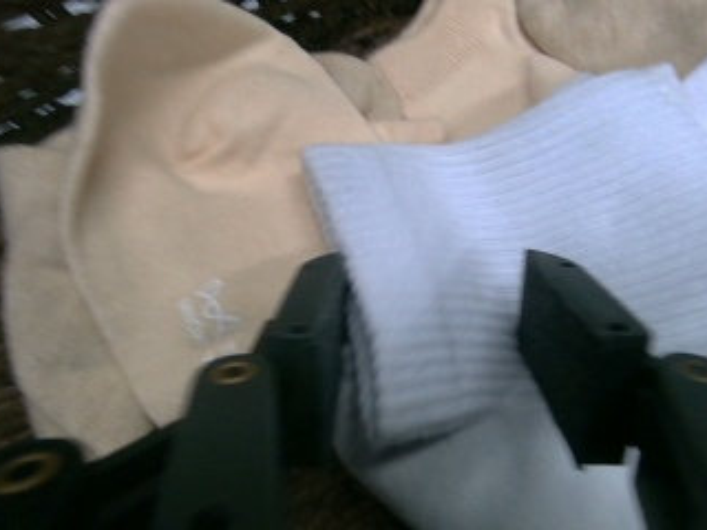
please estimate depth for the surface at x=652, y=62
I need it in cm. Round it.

14

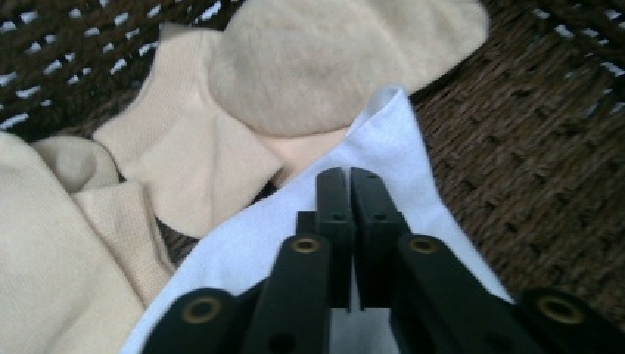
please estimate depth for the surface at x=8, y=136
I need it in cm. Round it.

12

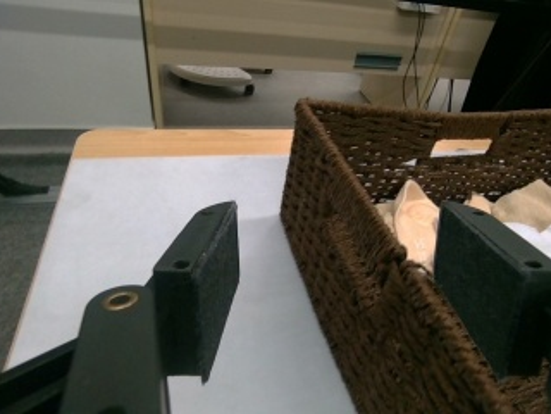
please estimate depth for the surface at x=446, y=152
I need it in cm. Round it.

40

